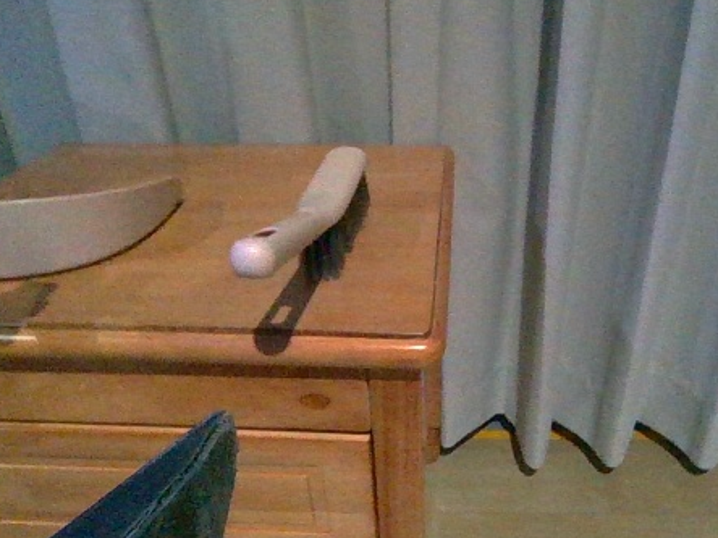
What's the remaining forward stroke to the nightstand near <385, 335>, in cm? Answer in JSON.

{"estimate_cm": 30.0}

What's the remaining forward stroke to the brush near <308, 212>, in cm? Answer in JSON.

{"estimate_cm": 33.2}

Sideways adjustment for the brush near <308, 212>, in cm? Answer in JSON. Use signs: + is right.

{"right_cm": -10.1}

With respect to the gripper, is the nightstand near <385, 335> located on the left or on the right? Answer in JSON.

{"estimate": "left"}

